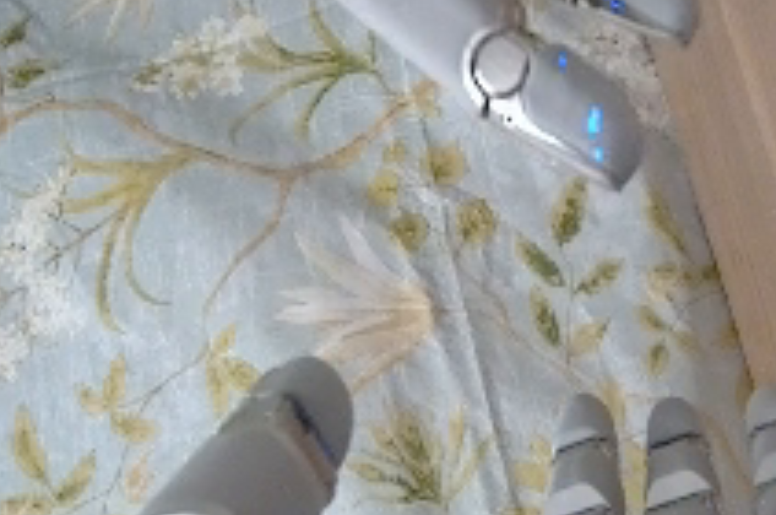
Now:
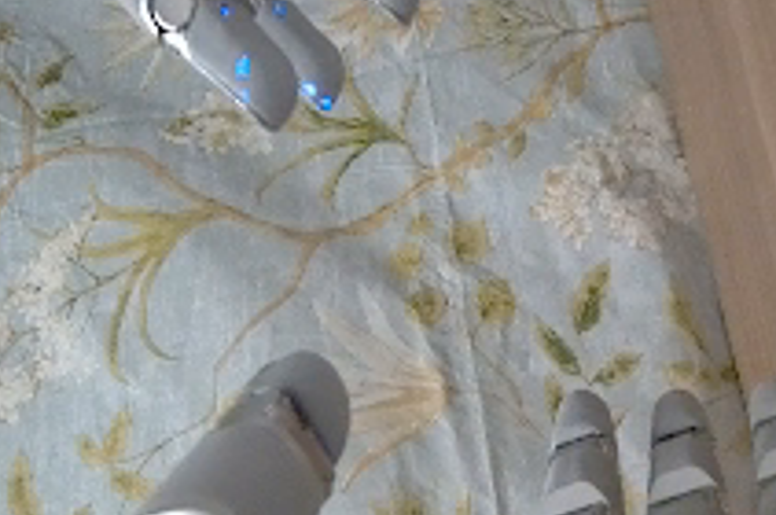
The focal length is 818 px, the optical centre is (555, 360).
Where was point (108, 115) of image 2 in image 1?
[74, 70]
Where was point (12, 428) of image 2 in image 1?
[11, 384]
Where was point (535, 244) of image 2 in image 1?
[510, 162]
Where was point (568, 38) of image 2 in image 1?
out of view
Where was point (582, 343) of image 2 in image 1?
[564, 255]
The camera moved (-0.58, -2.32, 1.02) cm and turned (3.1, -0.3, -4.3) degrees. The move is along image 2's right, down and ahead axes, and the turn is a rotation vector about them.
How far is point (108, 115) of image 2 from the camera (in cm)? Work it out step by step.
In image 1: (74, 70)
Lens distortion: small, but non-square pixels can throw off triangulation
Depth ~ 61.6 cm
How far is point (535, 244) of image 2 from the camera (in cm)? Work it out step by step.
In image 1: (510, 162)
Lens distortion: small, but non-square pixels can throw off triangulation
Depth ~ 55.0 cm
